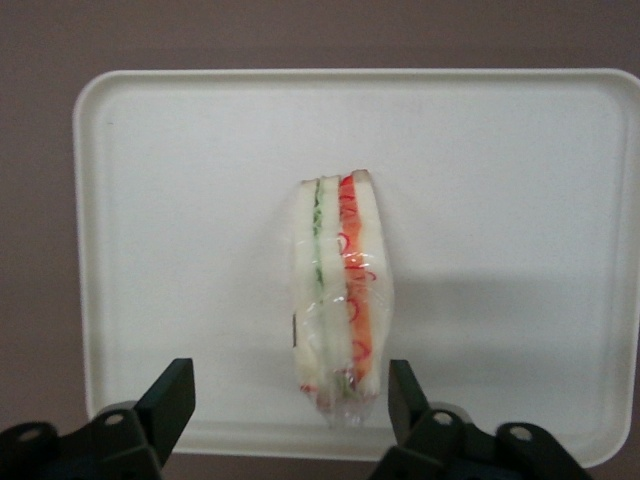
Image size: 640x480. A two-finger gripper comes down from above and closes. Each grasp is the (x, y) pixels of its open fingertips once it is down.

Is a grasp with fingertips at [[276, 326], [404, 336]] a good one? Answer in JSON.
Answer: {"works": true}

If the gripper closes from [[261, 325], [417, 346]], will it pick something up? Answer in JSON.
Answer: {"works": true}

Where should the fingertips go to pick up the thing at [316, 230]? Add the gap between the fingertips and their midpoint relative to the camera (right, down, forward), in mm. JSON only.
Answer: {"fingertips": [[276, 318], [406, 303]], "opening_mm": 68, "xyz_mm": [9, 34, 200]}

